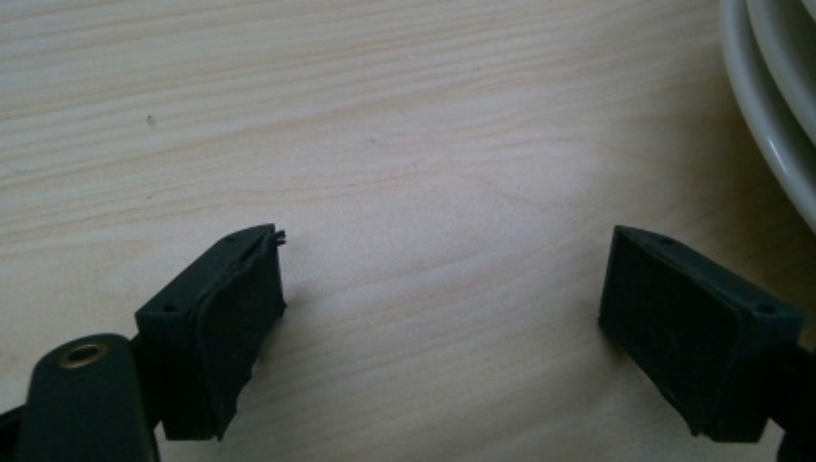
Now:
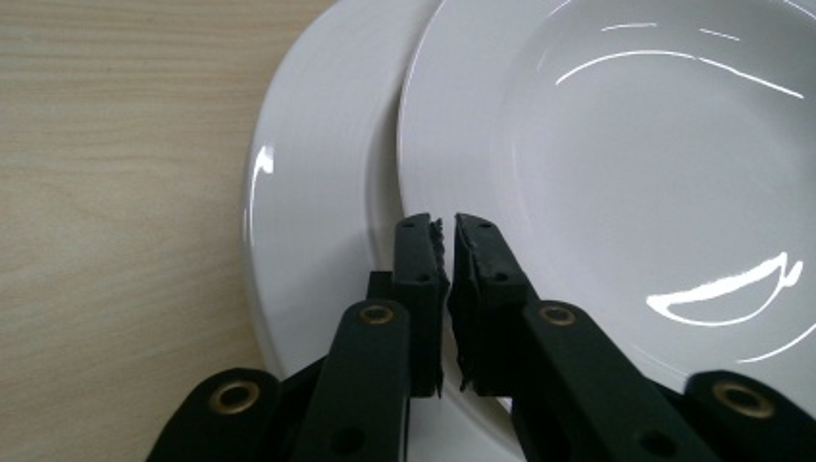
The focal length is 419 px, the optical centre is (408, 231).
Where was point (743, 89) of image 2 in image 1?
out of view
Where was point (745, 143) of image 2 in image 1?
out of view
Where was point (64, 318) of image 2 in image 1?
[529, 301]
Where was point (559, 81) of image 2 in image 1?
out of view
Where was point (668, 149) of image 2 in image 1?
out of view
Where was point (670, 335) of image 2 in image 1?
out of view
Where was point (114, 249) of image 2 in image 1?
[546, 230]
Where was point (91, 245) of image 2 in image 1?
[525, 228]
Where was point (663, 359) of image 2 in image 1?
out of view
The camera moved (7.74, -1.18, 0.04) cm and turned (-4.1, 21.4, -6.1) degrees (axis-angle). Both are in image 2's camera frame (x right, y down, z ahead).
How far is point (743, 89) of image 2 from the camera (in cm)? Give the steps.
In image 1: out of view, so can't triangulate
Depth by eye ≈ 17.6 cm
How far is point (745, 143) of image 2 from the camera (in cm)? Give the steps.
In image 1: out of view, so can't triangulate
Depth by eye ≈ 17.4 cm
